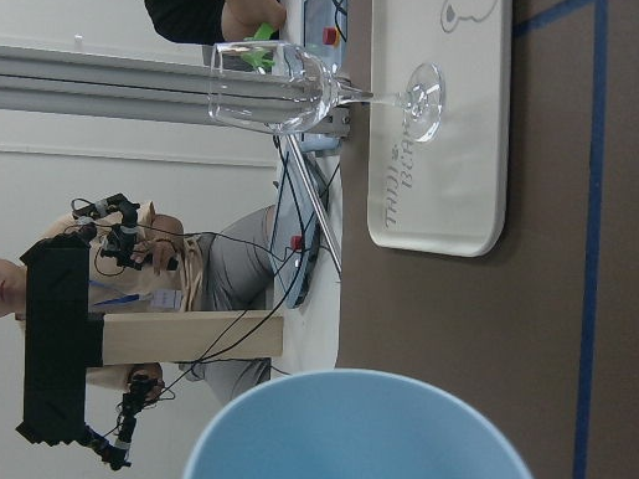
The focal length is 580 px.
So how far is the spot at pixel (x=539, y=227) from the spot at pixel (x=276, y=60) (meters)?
Roughly 0.237 m in a straight line.
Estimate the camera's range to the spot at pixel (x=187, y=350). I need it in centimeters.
It's roughly 126.6 cm from the lens.
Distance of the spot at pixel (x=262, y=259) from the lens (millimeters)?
1524 mm.
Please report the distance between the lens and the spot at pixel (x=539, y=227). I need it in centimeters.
39.8 cm.
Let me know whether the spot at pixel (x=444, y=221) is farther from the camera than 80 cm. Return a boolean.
false
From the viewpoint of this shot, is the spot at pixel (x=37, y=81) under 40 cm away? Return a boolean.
false
